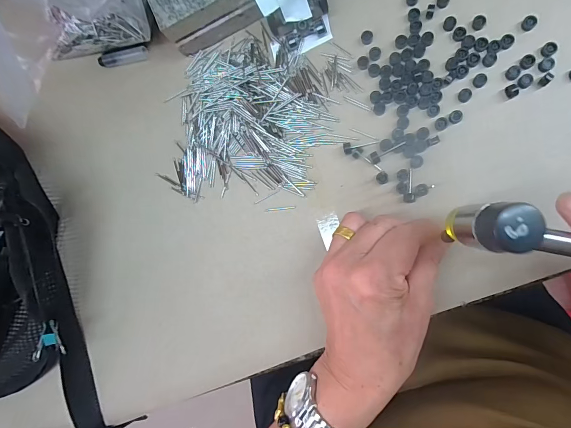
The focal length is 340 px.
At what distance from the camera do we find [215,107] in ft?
0.944

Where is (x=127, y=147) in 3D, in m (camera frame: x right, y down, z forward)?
(-0.142, -0.060, 0.319)

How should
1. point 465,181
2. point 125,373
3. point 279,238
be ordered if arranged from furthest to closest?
point 125,373 → point 279,238 → point 465,181

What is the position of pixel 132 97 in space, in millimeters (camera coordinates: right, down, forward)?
(-137, -105, 316)

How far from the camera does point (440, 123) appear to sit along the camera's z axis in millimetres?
243

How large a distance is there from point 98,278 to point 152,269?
56 mm

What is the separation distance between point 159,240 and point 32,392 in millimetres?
179

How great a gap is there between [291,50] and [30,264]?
259 millimetres

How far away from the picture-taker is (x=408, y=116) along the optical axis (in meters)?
0.249

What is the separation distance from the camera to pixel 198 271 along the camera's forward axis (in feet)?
0.947

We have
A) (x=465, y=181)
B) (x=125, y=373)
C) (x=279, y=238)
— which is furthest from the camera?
(x=125, y=373)

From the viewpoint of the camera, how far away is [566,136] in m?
0.221

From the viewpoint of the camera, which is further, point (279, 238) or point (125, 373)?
point (125, 373)

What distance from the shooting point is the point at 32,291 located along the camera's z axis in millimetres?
270

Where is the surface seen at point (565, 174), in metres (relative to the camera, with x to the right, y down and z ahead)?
(0.194, -0.028, 0.218)

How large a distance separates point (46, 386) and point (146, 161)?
0.218 meters

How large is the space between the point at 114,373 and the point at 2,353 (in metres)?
0.113

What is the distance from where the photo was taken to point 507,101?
0.232m

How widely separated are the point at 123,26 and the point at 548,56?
325mm

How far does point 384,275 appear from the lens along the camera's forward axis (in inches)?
7.42

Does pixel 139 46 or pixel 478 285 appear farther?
pixel 139 46

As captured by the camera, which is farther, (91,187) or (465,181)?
(91,187)

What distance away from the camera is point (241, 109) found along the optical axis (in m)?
0.281
